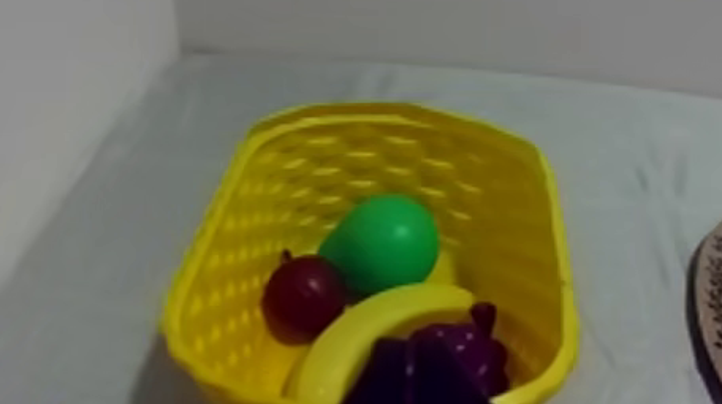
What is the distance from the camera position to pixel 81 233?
0.471 meters

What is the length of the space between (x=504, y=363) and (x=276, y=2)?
1.629ft

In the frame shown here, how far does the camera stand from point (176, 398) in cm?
35.1

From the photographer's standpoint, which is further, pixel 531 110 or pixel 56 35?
pixel 531 110

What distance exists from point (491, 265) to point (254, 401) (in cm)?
20.9

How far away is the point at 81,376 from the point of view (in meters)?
0.362

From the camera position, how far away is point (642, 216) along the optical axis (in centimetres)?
47.2

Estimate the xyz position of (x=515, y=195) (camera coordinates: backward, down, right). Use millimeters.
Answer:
(-372, -4, 95)

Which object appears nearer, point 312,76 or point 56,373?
point 56,373

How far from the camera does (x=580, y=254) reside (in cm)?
44.3

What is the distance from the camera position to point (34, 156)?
0.467m

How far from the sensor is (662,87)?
640 mm

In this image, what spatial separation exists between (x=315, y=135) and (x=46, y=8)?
0.275 m

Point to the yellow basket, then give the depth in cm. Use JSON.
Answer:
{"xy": [338, 162], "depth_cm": 41.0}

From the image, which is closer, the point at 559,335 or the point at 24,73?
the point at 559,335

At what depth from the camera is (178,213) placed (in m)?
0.490

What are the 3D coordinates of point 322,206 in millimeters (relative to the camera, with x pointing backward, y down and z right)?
(-418, 3, -26)

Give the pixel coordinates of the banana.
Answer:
[363,331]

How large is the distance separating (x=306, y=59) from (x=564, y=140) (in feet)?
1.010
